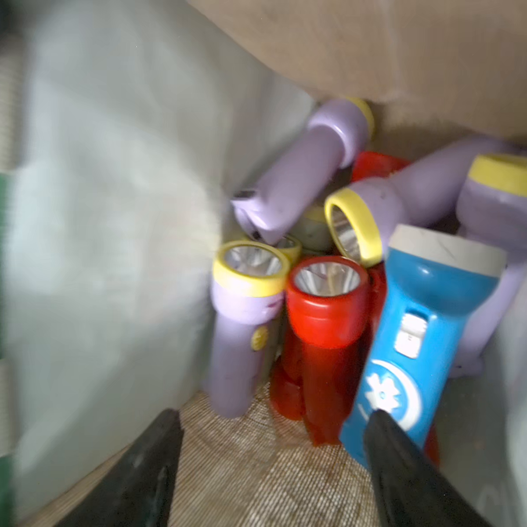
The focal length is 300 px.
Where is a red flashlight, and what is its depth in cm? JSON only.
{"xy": [329, 280], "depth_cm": 16.3}
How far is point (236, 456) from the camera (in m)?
0.185
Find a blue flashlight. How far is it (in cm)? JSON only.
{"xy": [443, 269], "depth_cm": 12.3}
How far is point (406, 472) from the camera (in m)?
0.072
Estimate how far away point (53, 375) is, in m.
0.138
